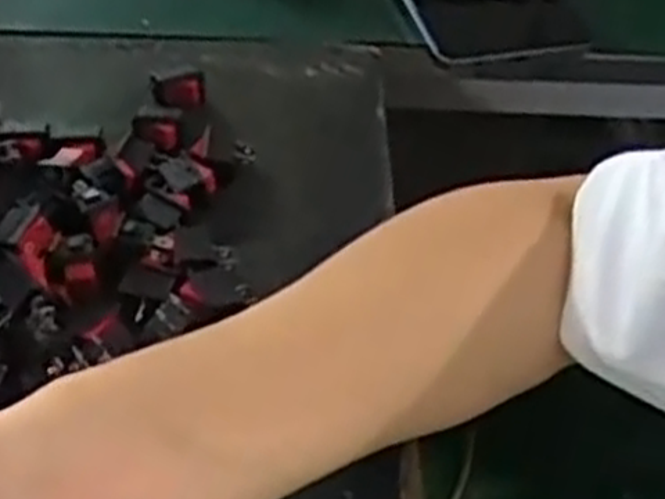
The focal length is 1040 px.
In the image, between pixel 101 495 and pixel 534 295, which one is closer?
pixel 101 495

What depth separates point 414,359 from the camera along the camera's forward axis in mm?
297

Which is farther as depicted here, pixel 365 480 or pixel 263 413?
pixel 365 480

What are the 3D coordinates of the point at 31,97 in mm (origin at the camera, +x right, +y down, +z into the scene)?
(-125, -63, 428)

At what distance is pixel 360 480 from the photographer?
1.039ft

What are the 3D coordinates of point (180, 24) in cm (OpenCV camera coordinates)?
(-7.0, -10.4, 48.3)

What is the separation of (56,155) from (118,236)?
5.3 cm

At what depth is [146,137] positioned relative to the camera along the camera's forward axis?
1.335 ft

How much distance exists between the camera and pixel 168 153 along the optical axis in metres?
0.400

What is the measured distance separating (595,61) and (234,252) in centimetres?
22.0

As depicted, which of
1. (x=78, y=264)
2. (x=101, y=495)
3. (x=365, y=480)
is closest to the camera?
(x=101, y=495)

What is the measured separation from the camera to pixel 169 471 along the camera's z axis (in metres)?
0.239

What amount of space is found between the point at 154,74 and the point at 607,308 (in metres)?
0.223

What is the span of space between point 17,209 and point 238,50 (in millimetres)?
145

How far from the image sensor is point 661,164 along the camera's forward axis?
32.6 cm

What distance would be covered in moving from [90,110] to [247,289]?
0.116m

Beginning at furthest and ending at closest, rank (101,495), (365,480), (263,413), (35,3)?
(35,3) > (365,480) > (263,413) > (101,495)

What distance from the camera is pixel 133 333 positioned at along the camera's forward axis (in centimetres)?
33.9

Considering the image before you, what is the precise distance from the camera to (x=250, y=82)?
449 millimetres

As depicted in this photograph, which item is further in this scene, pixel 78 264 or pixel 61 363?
pixel 78 264

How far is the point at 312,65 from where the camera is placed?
18.36 inches

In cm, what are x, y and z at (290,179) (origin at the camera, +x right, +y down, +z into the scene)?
(-1.7, -2.8, 41.4)

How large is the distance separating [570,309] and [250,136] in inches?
6.10
